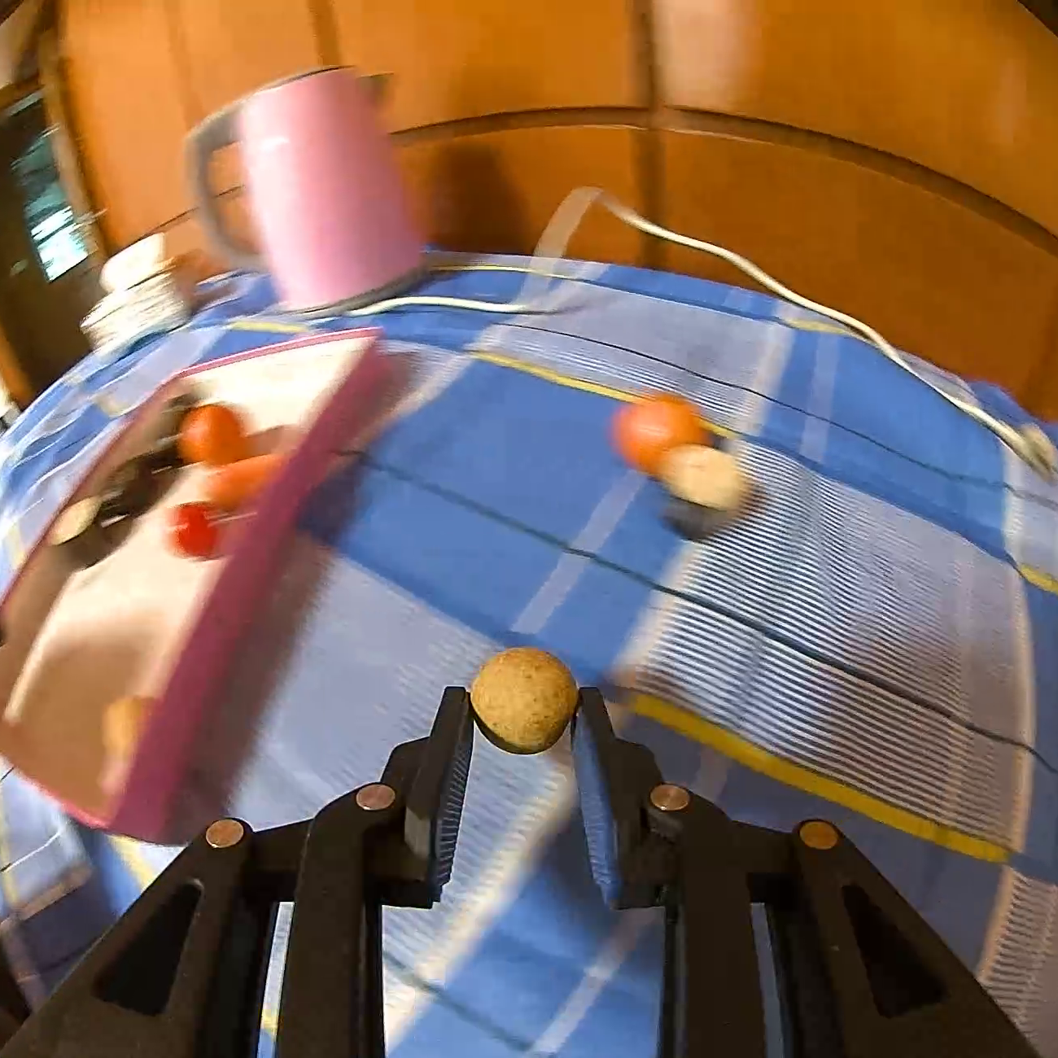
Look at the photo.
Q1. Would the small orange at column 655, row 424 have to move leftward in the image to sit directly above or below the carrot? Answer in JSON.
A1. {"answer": "yes"}

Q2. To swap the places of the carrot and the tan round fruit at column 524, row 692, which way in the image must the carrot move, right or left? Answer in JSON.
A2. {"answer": "right"}

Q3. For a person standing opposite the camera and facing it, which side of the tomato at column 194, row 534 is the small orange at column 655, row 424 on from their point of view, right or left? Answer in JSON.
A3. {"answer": "left"}

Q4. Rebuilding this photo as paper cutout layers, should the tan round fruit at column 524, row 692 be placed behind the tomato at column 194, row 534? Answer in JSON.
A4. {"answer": "no"}

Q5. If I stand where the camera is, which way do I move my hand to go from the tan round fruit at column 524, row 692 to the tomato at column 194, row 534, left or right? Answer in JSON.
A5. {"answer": "left"}

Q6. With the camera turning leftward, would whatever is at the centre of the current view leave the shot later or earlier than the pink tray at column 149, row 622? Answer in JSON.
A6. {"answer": "earlier"}

